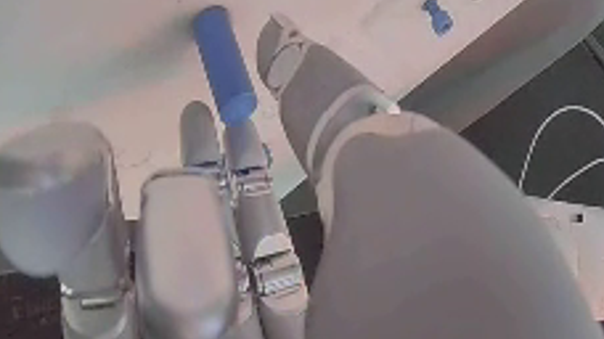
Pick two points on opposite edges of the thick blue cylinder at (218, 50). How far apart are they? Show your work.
Actual size ≈ 4.3 cm
Opposite edges: (205, 9), (242, 119)
Size in the image = √((242 - 205)² + (119 - 9)²) = 116 px
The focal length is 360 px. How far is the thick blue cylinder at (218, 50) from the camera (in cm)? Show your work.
Depth = focal length × actual size / size in the image = 360 × 4.3 / 116 = 13.3 cm
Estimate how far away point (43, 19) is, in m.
0.096
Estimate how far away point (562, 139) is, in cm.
65.3
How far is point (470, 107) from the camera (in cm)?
60.1
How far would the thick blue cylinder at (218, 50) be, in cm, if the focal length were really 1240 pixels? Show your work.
Depth = focal length × actual size / size in the image = 1240 × 4.3 / 116 = 46.0 cm
